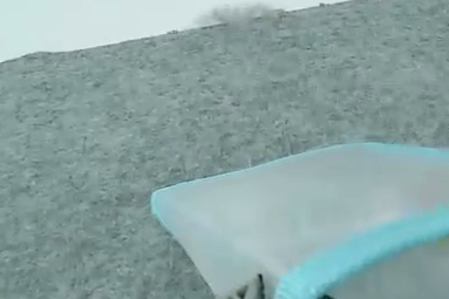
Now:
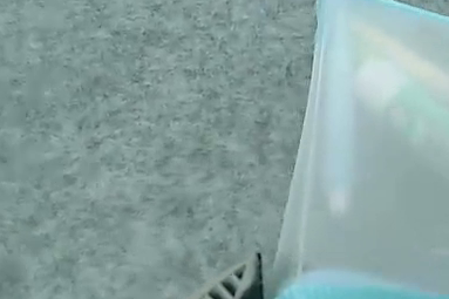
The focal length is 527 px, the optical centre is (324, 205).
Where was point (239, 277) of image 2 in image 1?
on the gripper
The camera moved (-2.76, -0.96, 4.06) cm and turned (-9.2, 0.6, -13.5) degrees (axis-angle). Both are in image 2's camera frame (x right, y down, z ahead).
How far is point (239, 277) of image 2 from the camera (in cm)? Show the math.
In image 1: it moves with the camera, so can't triangulate
Depth by eye ≈ 10.1 cm
